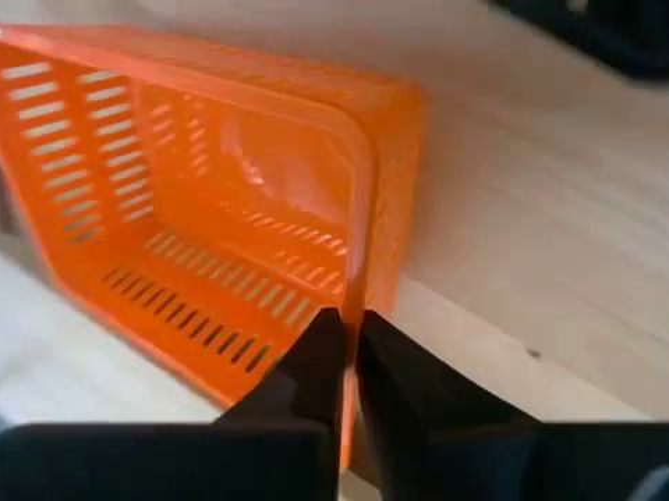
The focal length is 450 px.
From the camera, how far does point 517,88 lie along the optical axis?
138mm

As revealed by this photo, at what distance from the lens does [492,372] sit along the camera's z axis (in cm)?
18.6

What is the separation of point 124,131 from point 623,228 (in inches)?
7.38

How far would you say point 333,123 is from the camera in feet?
0.272

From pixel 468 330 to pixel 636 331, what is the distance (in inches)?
2.18

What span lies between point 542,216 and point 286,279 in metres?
0.098

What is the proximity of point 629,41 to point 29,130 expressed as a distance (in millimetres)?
178

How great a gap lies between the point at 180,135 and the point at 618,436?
0.184 m

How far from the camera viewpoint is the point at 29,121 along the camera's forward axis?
0.156 metres

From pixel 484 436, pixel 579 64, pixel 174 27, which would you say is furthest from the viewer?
pixel 174 27

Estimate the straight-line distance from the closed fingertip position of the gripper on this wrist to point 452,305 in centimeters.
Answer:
8.3

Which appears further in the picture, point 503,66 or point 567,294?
point 567,294

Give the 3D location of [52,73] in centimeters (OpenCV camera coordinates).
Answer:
(-10.2, -6.4, 15.7)

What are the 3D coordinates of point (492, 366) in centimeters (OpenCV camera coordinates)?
(6.4, 4.7, 18.5)

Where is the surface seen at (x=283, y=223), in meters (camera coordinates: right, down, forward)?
(-0.021, -0.011, 0.184)

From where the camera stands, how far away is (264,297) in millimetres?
180

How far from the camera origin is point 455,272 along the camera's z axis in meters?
0.174

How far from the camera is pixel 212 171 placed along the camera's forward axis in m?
0.188

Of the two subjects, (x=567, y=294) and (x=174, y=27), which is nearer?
(x=567, y=294)

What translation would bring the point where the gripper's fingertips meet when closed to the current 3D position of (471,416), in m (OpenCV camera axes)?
(0.013, 0.002, -0.051)

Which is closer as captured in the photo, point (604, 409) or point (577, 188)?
point (577, 188)

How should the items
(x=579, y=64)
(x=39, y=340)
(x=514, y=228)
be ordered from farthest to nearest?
(x=39, y=340) → (x=514, y=228) → (x=579, y=64)

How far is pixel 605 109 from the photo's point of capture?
131 millimetres

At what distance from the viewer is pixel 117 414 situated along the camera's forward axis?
0.271 m

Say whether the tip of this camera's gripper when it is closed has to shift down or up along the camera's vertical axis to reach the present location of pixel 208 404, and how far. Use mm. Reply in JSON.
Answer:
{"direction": "down", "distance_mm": 55}

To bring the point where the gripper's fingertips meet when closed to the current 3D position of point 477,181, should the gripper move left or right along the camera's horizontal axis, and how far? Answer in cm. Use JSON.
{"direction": "right", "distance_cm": 4.4}

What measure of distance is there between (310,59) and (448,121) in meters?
0.054
